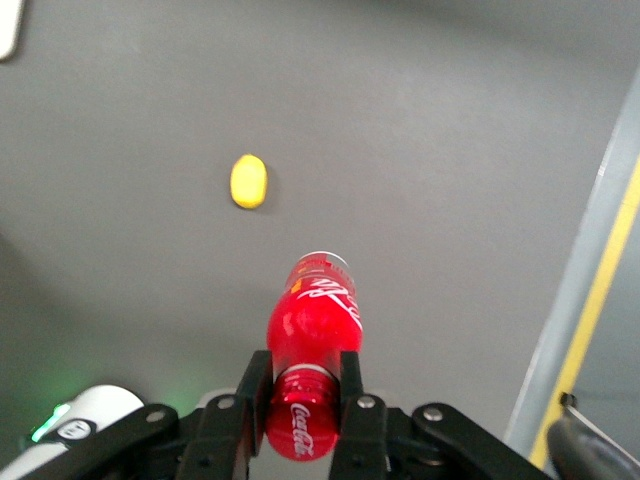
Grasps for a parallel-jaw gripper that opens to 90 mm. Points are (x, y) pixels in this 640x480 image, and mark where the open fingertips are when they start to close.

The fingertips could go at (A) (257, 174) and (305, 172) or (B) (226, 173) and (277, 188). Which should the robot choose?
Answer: B

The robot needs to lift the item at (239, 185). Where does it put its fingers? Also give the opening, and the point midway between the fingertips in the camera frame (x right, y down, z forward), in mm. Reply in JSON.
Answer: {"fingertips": [[230, 180], [273, 182]], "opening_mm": 70, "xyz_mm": [-118, -94, 620]}

